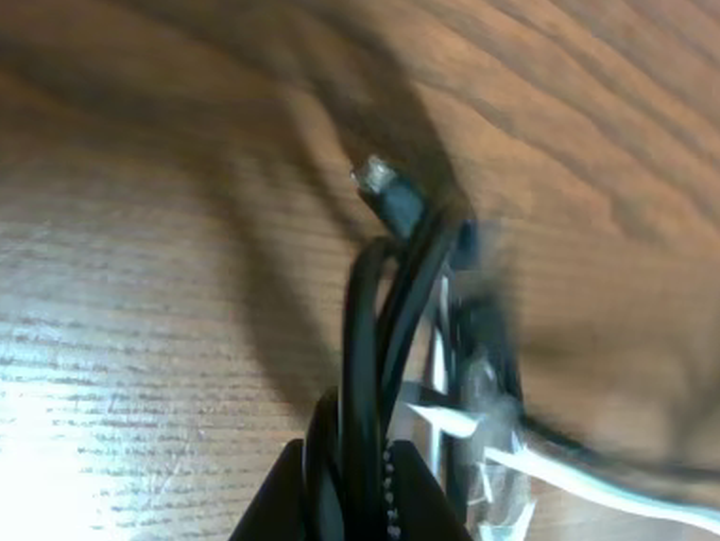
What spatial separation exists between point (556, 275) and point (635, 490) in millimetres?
128

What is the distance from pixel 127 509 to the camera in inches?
5.65

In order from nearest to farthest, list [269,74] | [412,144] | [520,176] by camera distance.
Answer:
1. [269,74]
2. [412,144]
3. [520,176]

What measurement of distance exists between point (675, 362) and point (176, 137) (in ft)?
0.711

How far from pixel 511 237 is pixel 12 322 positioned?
129 millimetres

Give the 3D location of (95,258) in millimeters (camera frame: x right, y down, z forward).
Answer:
(-53, -3, 123)

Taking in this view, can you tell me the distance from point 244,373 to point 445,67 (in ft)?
0.293

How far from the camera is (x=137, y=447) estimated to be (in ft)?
0.458

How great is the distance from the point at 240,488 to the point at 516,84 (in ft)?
0.422

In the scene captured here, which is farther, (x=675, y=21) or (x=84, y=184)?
(x=675, y=21)

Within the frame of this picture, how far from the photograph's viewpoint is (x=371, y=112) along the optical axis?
144 millimetres

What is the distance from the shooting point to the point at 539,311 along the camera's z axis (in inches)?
7.74

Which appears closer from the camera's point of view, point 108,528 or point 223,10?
point 223,10

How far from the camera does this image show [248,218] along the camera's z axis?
13.7 cm

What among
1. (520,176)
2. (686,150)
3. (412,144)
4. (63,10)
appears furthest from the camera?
(686,150)

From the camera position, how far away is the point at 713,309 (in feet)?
0.825

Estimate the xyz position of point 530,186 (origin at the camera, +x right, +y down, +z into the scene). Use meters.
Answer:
(0.049, -0.024, 0.178)

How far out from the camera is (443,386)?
18.1 cm

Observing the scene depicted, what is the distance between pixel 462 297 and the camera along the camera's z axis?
0.579ft

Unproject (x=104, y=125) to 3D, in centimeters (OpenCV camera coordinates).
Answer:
(-4.9, -2.8, 11.6)

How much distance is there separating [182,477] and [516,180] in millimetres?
118

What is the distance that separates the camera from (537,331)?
0.653 ft
